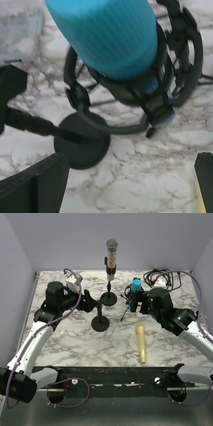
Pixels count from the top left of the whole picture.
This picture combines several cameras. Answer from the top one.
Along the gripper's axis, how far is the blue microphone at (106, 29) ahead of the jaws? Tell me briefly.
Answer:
0.016 m.
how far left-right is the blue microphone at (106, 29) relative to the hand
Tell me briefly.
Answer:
Roughly 0.009 m left for the blue microphone at (106, 29).
